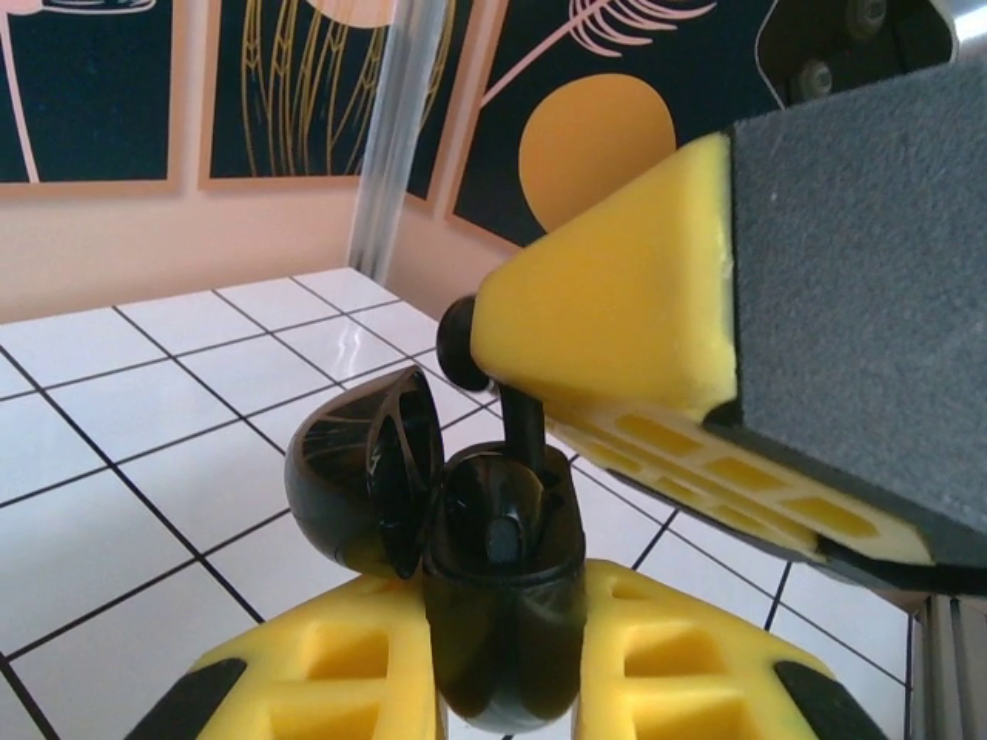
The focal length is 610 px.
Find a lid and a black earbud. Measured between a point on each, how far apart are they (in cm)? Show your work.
Lid: at (358, 475), depth ~ 6.9 cm
Black earbud: at (458, 333), depth ~ 9.2 cm
Offset in the image plane ~ 2.0 cm
Depth offset = 9.2 - 6.9 = 2.3 cm
Total distance = sqrt(offset in the image plane**2 + depth offset**2) = sqrt(2.0**2 + 2.3**2) = 3.0 cm
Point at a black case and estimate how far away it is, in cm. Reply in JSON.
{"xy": [503, 594], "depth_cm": 6.6}
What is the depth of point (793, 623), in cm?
46.2
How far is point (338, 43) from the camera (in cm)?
64.0
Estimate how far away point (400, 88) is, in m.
0.714
